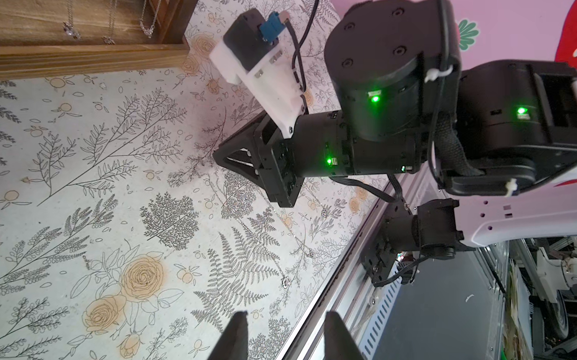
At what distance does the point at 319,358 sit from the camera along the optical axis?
0.362 m

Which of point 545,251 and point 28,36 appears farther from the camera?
point 545,251

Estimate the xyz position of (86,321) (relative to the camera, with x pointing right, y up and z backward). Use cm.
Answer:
(-17.9, -11.7, -23.3)

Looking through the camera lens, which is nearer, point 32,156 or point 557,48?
point 32,156

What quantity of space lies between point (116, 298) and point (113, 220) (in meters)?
0.069

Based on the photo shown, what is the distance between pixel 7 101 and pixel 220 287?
262 millimetres

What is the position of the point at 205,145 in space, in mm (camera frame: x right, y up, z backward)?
(-105, 41, -326)

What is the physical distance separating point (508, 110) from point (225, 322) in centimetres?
31.9

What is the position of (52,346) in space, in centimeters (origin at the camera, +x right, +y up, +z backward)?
(-19.6, -12.9, -21.8)

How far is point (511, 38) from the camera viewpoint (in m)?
0.472

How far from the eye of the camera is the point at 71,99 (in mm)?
259

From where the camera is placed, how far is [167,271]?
276 millimetres

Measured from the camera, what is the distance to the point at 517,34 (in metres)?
0.464

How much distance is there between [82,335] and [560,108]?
403 millimetres

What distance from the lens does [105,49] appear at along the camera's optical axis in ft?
0.852

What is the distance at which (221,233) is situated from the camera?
31.7 cm

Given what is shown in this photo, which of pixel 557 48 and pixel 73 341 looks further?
pixel 557 48

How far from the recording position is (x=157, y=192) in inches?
11.20

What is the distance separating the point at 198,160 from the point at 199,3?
0.223 metres

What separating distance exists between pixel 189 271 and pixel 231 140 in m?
0.144

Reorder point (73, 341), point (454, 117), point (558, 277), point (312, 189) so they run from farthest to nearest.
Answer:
point (558, 277)
point (312, 189)
point (73, 341)
point (454, 117)

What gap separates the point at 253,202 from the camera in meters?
0.350

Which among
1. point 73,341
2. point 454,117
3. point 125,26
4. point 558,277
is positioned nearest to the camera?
point 454,117
